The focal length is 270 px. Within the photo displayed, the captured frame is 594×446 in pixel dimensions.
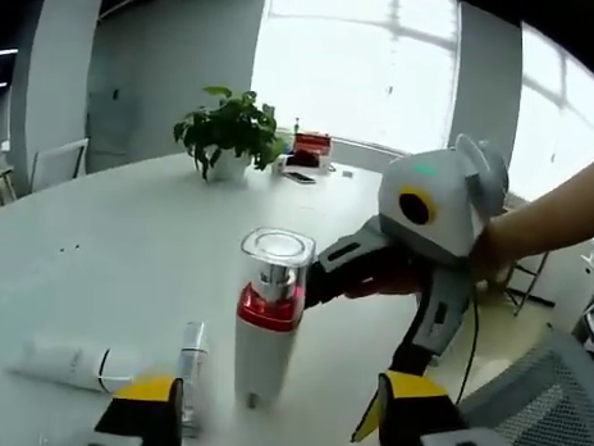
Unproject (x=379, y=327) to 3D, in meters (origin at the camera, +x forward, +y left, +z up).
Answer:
(0.335, -0.114, -0.138)

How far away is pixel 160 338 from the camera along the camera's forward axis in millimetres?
253

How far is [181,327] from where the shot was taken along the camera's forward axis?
0.28m

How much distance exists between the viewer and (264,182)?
3.198ft

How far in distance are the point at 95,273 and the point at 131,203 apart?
34.1cm

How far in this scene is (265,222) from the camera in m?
0.62

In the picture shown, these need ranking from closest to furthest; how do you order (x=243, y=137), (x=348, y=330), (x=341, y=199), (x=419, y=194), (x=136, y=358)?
(x=419, y=194) → (x=136, y=358) → (x=348, y=330) → (x=243, y=137) → (x=341, y=199)

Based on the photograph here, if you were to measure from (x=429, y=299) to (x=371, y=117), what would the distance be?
2.30m

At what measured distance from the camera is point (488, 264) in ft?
0.64

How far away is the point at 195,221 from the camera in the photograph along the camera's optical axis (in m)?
0.56

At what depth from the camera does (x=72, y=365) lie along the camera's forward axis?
0.16 meters

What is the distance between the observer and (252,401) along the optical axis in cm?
18.2

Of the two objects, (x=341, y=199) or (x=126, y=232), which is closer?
(x=126, y=232)

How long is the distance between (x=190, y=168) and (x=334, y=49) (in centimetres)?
180.0

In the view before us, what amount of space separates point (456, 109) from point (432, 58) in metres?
0.51

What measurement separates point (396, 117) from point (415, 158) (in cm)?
227.5

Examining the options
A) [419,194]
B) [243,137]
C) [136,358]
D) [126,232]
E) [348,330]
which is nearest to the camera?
[419,194]

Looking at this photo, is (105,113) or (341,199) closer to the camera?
(341,199)

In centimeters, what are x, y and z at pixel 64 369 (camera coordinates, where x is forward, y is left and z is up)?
(15.5, 22.1, -13.2)

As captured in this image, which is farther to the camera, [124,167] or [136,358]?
[124,167]

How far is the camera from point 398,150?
216.9cm

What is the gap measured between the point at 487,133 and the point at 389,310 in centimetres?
232.1

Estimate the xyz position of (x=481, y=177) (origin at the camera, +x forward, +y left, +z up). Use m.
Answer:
(0.133, -0.111, 0.030)
